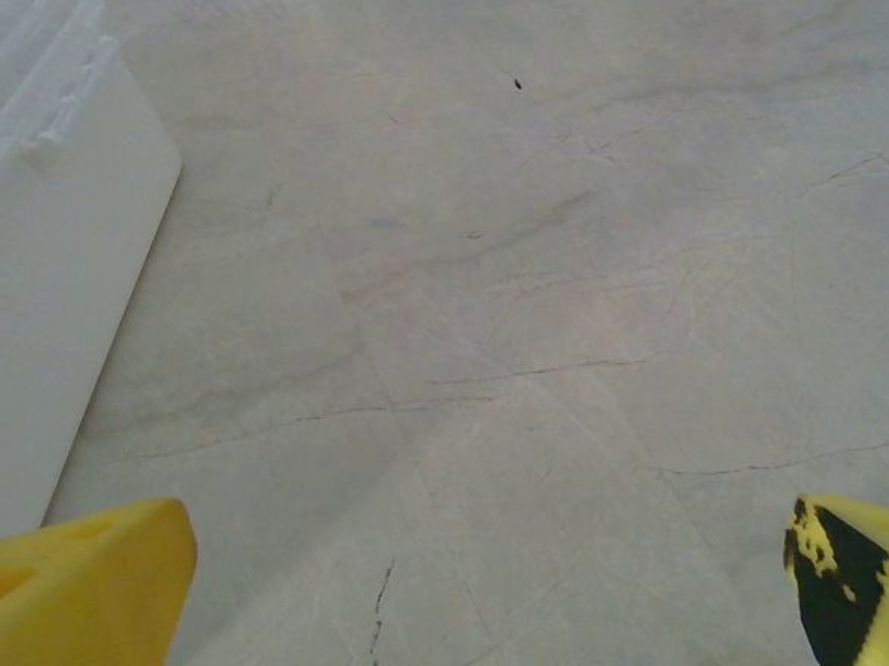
- the lid at column 49, row 5 left-right offset relative to the gripper (cm): 13.5 left
- Up/down to aim the gripper at the lid at column 49, row 5 (camera frame): up
